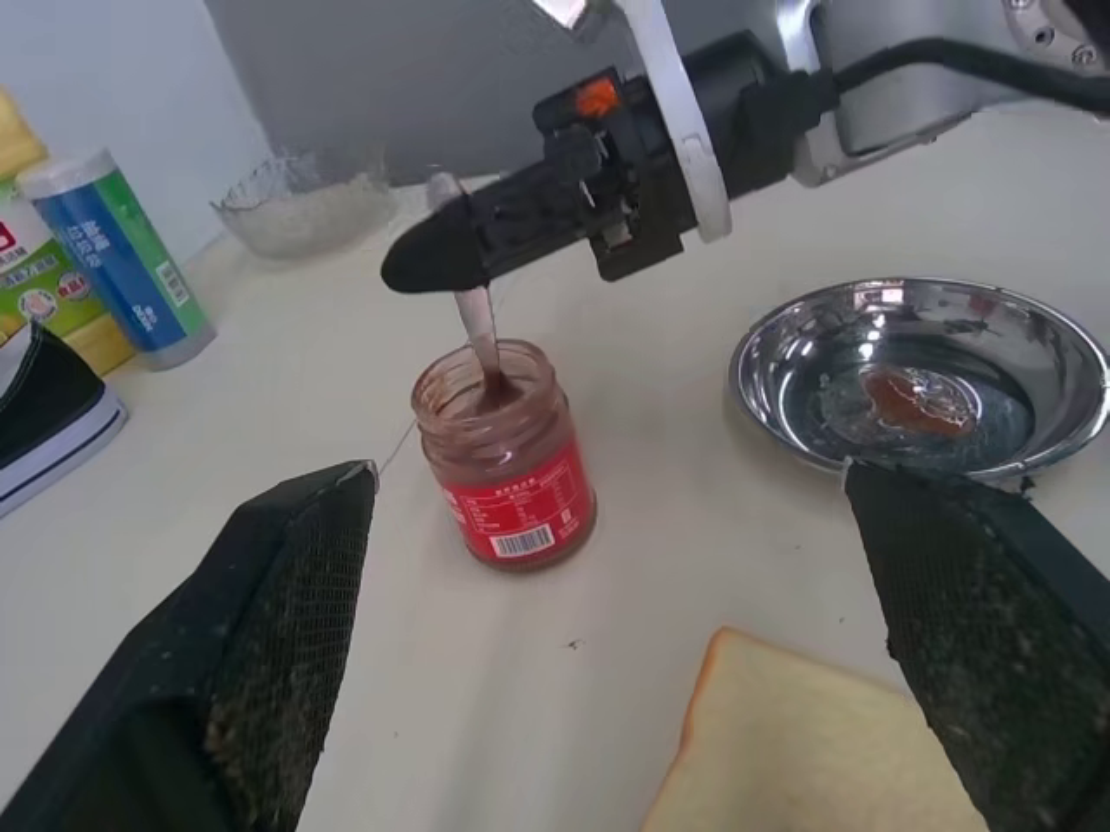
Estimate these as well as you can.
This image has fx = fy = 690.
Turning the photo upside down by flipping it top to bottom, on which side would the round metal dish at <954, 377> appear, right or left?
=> right
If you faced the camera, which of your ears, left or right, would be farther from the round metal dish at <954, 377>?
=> right
